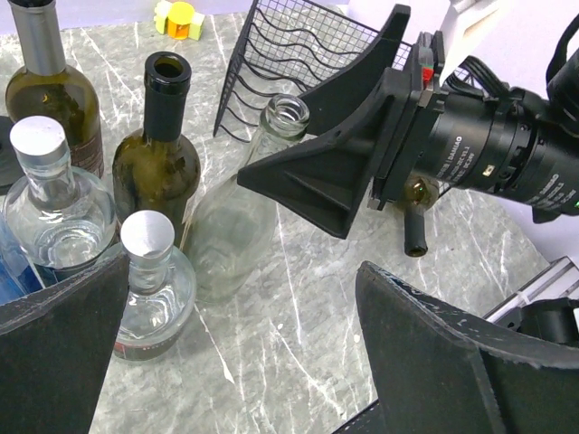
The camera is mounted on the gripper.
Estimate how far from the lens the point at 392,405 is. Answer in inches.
4.4 inches.
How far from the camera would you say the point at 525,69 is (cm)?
69.3 centimeters.
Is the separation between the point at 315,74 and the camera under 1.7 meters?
Yes.
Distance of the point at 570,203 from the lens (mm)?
234 millimeters.
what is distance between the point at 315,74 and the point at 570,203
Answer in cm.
59.6 centimeters.
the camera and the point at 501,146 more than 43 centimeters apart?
No.
